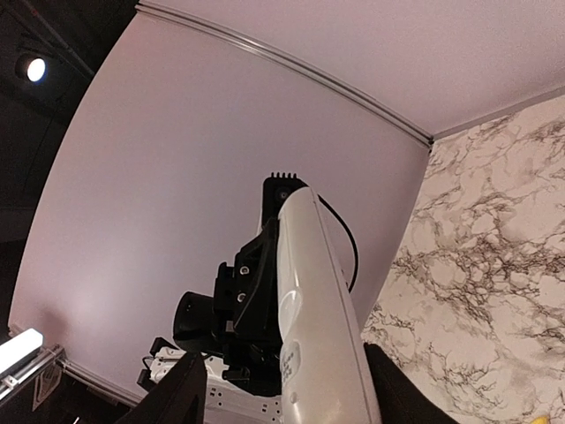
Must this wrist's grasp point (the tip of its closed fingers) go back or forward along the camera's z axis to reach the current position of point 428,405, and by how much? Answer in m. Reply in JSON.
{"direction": "back", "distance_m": 0.037}

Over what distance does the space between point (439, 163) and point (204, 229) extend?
61.2 centimetres

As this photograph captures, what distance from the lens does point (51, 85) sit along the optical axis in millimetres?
2470

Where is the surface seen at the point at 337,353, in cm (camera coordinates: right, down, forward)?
(1.8, 4.1, 7.8)

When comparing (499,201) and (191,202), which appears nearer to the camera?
(499,201)

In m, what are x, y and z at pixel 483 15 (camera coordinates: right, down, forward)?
(0.341, -0.318, 0.346)

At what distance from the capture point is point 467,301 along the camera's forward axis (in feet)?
1.405

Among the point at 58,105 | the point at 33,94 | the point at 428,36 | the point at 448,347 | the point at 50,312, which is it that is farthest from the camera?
the point at 58,105

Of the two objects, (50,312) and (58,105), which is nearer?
(50,312)

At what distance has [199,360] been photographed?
0.086 m

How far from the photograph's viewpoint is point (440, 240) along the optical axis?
57.4 centimetres

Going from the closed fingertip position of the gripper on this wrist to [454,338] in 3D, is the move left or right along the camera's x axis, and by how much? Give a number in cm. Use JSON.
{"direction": "right", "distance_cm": 29.5}

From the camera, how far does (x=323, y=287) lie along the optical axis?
0.100 m

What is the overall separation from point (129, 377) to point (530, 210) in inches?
38.71

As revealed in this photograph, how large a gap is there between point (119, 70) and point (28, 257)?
586 mm

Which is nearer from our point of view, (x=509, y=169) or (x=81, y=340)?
(x=509, y=169)

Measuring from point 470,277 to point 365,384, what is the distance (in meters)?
0.492

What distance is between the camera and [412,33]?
48.4 centimetres

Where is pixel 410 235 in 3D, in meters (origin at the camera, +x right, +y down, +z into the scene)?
(0.330, 0.063, 0.695)

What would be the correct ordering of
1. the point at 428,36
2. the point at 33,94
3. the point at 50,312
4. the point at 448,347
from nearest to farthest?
1. the point at 448,347
2. the point at 428,36
3. the point at 50,312
4. the point at 33,94

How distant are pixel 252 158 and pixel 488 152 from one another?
0.553 m

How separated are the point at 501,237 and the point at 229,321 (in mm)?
456

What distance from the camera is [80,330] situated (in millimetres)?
672

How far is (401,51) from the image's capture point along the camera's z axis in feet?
1.807

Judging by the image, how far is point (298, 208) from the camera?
151 mm

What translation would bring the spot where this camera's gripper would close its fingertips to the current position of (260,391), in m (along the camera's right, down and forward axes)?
(-0.019, 0.160, 0.217)

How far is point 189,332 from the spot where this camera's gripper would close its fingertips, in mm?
202
